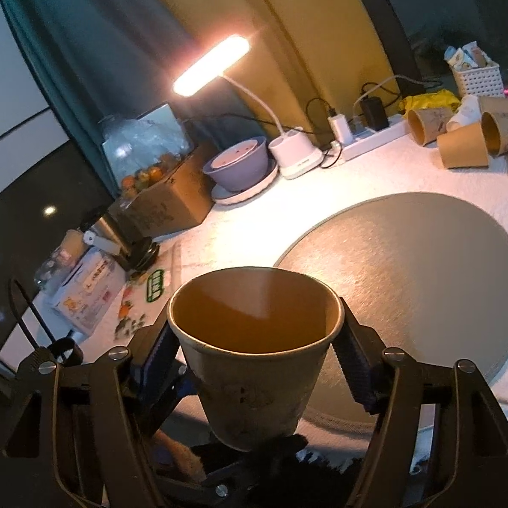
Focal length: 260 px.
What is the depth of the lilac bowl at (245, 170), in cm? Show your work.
Physical size ≈ 13.2 cm
Edges: (213, 179), (267, 156)
Apparent size = √((267 − 213)² + (179 − 156)²) = 59 px
Distance from the camera = focal length × physical size / apparent size = 260 × 13.2 / 59 = 58.2 cm
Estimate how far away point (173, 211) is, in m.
0.584
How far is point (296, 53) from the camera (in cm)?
46.4
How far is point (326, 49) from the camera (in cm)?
43.3
